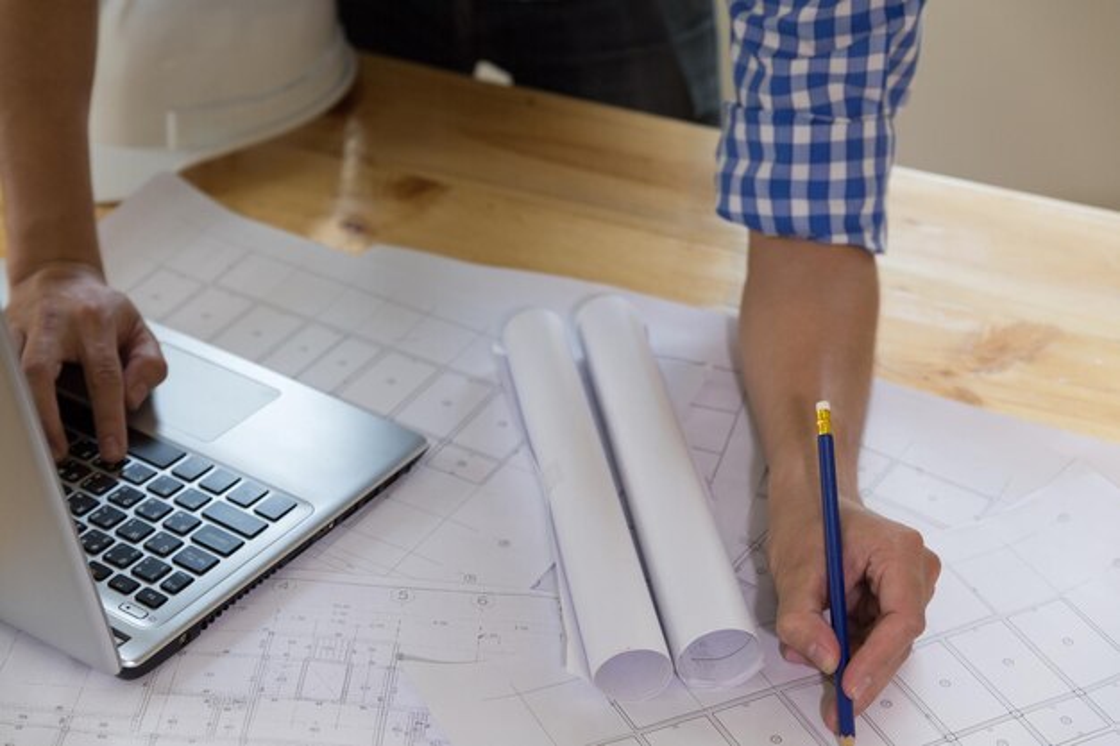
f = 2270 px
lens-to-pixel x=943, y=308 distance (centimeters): 187
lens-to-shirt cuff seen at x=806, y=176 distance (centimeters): 179
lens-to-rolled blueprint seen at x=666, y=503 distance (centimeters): 159
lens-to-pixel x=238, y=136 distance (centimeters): 209
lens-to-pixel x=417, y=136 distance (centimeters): 212
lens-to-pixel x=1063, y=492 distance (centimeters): 166
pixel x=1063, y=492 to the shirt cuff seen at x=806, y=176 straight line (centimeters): 32
